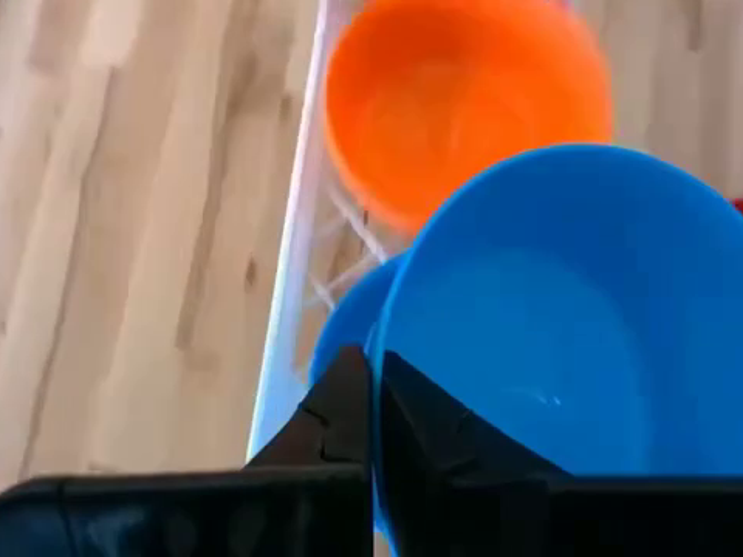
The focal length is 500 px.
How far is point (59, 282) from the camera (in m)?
0.39
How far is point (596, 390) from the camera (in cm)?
15.2
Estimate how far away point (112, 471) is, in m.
0.37
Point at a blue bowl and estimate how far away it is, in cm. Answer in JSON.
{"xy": [596, 308], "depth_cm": 15.4}
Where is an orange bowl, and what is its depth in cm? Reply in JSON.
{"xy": [469, 78], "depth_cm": 24.5}
